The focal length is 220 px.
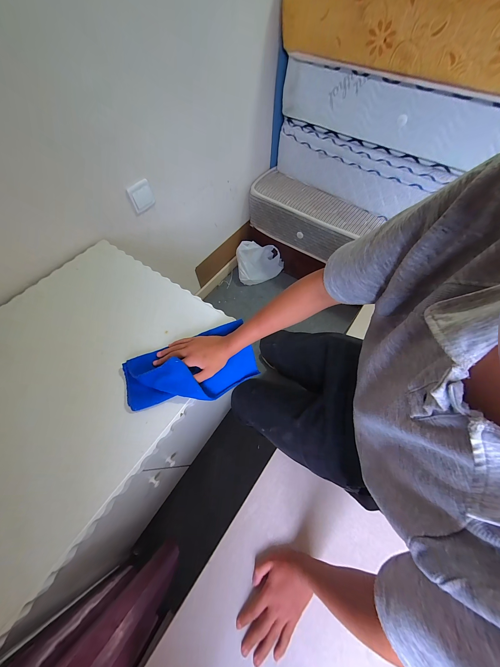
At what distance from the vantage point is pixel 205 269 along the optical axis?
1.292m

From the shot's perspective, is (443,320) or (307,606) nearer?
(443,320)

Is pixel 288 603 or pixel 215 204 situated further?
pixel 215 204

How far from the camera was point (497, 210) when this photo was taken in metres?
0.178

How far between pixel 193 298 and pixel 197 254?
2.333 ft

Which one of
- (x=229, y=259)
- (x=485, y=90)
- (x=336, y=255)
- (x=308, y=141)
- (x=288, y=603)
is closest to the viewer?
(x=336, y=255)

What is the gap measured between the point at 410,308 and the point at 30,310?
36.56 inches

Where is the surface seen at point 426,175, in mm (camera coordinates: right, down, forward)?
(680, -610, 866)

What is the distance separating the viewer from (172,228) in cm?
108.2

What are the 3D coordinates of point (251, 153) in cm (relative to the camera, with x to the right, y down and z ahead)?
(1.0, -95.0, 118.6)

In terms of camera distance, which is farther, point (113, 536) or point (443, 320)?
point (113, 536)

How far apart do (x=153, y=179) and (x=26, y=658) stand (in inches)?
52.50

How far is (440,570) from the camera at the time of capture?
183 mm

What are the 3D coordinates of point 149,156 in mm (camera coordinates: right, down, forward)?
(-377, -662, 839)

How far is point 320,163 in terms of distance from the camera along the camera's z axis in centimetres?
108.5

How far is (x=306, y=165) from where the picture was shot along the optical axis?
1134mm

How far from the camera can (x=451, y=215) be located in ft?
0.649

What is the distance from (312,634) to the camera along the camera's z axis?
41.6 centimetres

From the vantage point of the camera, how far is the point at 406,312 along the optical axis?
0.277 meters

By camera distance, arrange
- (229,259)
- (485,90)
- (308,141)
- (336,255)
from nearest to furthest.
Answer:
(336,255) < (485,90) < (308,141) < (229,259)

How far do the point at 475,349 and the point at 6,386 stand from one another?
1048 millimetres

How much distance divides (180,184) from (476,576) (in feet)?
4.026

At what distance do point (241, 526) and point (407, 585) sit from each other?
37.6 cm
